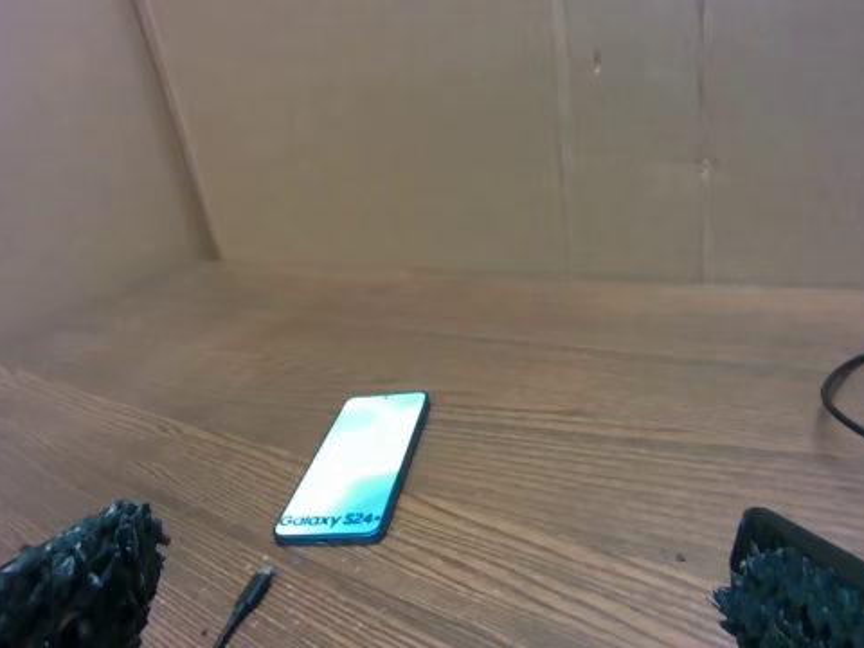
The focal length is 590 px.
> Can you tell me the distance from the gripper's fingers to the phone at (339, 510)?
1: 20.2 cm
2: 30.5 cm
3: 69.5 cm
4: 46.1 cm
2
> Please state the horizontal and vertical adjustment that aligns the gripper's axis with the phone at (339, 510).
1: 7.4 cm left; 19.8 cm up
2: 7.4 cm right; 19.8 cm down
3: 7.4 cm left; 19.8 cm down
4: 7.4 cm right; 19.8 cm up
3
